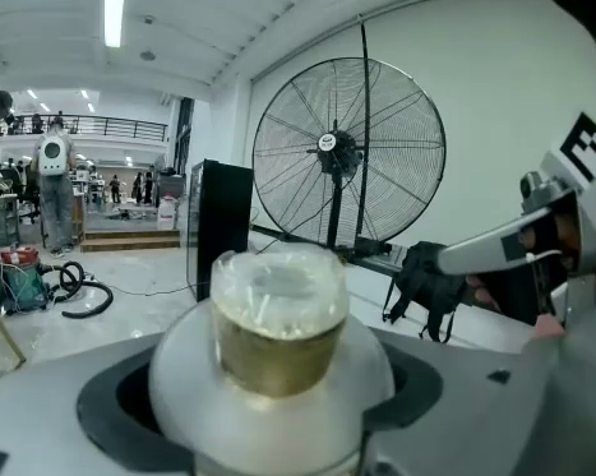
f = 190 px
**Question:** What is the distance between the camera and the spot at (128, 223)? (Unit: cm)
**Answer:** About 262.6 cm

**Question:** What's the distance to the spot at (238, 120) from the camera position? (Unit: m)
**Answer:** About 2.383 m

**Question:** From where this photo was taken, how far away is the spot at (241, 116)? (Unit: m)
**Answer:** About 2.400 m

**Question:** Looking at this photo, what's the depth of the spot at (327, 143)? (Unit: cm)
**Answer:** About 73.4 cm

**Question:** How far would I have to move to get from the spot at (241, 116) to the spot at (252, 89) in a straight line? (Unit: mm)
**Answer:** About 477 mm

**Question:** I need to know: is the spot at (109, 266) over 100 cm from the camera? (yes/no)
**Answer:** Yes

